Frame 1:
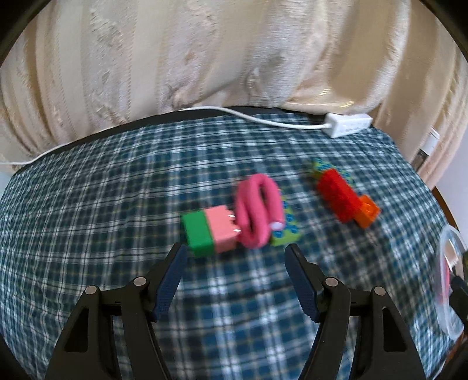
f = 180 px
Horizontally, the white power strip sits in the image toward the right.
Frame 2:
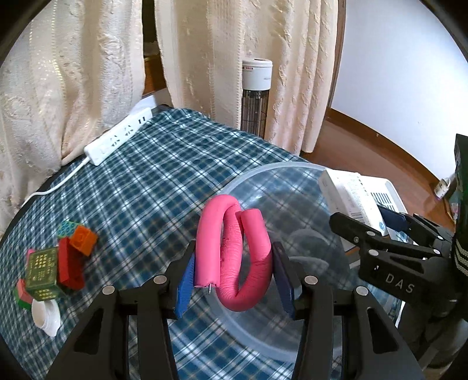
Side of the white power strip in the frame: left.
